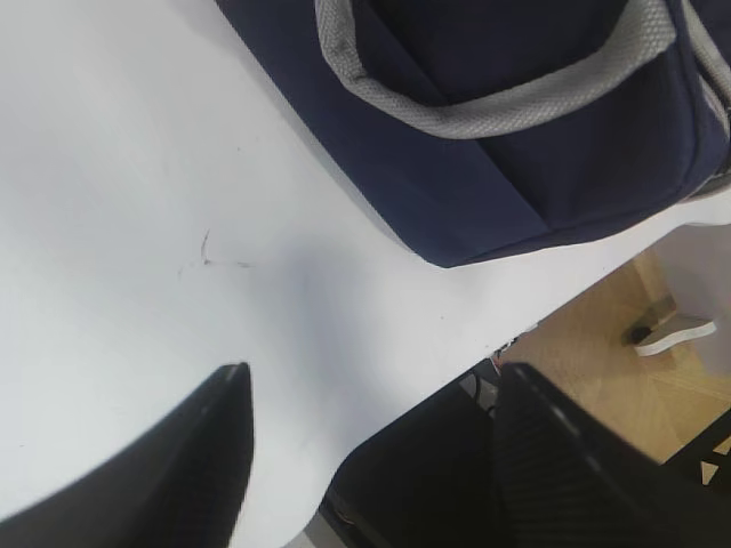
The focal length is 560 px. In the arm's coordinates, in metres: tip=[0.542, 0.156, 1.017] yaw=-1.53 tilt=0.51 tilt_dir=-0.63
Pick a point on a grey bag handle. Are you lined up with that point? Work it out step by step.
Grey bag handle: pixel (643, 33)
Where the gripper would land: (244, 317)
Offset right in the picture ≈ 0.083 m
Offset up in the picture ≈ 0.096 m
Picture right, in the arm's axes = (cos(yaw), sin(yaw)) = (cos(-1.53), sin(-1.53)) = (0.041, -0.999)
Picture up, in the arm's axes = (-sin(yaw), cos(yaw)) = (0.999, 0.041)
Move = offset right × picture right + offset up × picture up = 0.083 × (0.041, -0.999) + 0.096 × (0.999, 0.041) = (0.099, -0.079) m
New position = tip + move = (0.542, 0.156) + (0.099, -0.079) = (0.641, 0.077) m
Distance to move = √(0.099² + (-0.079)²) = 0.127 m
Lined up (within 0.02 m)? 0.127 ≥ 0.02, so no
